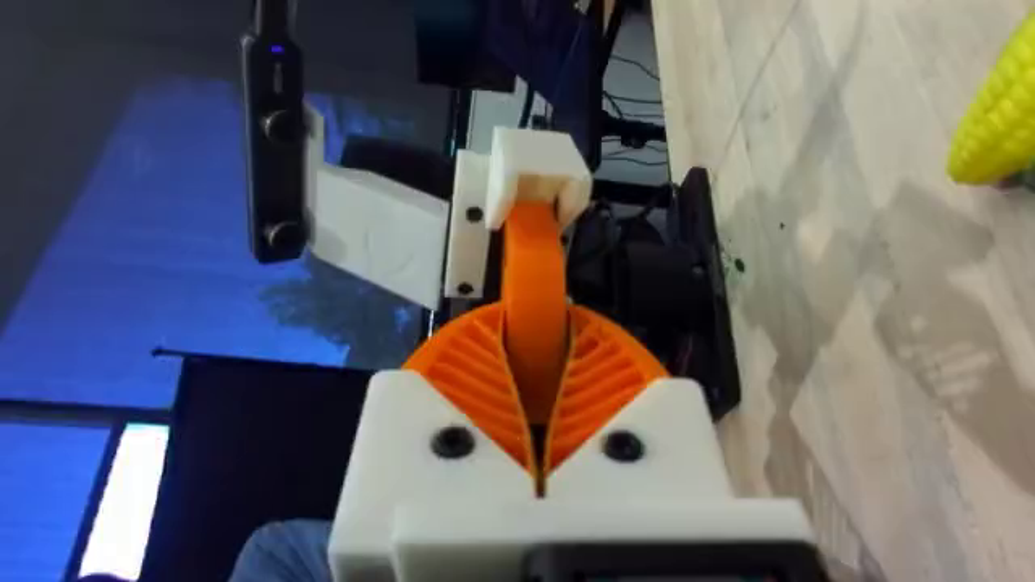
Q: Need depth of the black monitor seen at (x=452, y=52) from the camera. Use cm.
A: 196.5
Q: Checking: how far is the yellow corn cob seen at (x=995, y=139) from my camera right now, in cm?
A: 18.5
